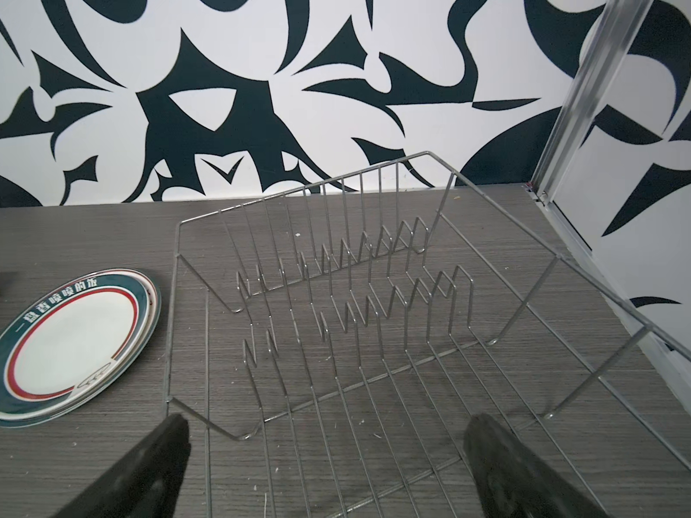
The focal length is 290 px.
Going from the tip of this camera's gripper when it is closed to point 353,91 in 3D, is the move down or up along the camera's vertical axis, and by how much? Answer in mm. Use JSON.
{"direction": "up", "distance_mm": 306}

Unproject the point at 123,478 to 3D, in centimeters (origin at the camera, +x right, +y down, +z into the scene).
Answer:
(-4.8, 4.4, 5.9)

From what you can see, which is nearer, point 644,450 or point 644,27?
point 644,450

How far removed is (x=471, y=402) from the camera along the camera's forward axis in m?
0.287

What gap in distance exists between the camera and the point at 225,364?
0.325 m

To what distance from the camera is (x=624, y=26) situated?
1.316 feet

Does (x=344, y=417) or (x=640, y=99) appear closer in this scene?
(x=344, y=417)

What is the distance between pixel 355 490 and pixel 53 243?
62.2 centimetres

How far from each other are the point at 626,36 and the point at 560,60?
2.67 inches

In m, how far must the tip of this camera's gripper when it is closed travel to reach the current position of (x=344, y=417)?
0.209

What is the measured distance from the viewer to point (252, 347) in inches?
13.29

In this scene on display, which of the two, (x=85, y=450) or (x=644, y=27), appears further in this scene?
(x=644, y=27)

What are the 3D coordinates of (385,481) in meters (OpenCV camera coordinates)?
(0.033, 0.177, 0.246)

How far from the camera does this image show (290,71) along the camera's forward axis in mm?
458

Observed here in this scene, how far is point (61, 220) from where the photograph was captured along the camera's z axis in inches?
21.09

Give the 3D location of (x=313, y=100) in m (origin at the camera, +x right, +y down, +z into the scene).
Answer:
(-0.056, -0.247, 0.485)

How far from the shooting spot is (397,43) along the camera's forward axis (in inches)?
17.14

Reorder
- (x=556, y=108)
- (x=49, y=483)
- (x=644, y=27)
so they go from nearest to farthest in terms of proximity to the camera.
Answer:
1. (x=49, y=483)
2. (x=644, y=27)
3. (x=556, y=108)

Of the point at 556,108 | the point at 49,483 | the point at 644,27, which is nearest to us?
the point at 49,483

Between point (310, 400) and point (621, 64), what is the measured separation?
1.887 ft

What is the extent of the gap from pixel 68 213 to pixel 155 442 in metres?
0.715

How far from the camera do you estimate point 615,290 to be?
0.434m

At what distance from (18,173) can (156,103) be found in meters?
0.365

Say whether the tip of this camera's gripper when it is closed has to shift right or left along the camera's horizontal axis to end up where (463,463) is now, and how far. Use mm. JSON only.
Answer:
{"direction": "right", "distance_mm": 107}

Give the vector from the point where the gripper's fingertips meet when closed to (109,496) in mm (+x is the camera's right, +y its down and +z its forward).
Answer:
(-41, -7, -38)

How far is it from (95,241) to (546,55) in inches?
30.61

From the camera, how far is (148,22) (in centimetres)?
41.4
